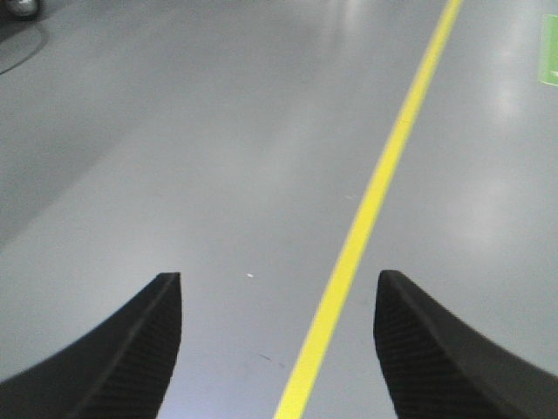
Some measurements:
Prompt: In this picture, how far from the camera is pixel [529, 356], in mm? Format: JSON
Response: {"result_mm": 1099}

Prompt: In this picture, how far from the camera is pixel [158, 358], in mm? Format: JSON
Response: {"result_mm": 98}

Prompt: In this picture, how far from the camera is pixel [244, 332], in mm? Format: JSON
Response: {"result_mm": 1139}

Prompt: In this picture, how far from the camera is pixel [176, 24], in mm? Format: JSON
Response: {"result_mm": 2366}

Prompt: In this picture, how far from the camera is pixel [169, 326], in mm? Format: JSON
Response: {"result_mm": 110}

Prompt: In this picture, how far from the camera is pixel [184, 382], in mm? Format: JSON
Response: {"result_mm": 1052}

